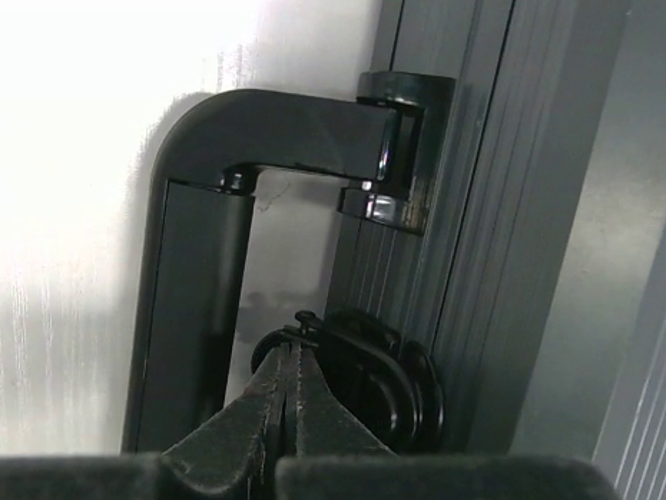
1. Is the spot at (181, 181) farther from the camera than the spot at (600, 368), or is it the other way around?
The spot at (181, 181).
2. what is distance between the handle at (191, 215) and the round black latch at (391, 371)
6.2 centimetres.
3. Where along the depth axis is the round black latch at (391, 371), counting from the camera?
12.9 centimetres.
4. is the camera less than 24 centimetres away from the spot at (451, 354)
Yes.
